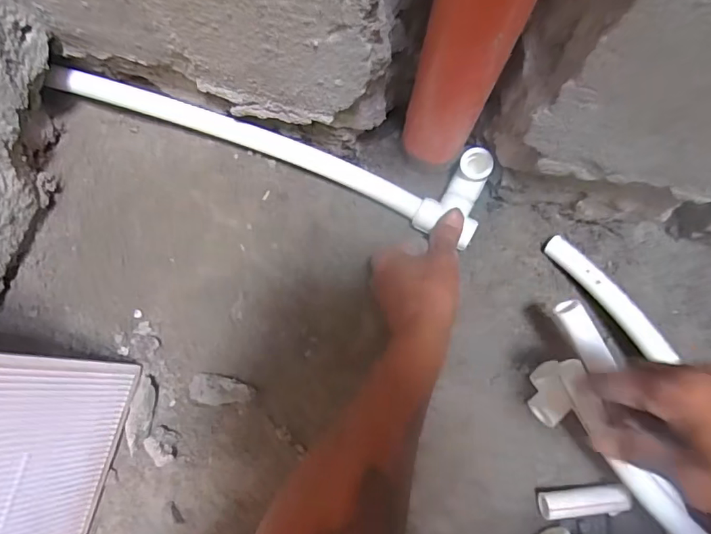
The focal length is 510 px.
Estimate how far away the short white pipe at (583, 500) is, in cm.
42.1
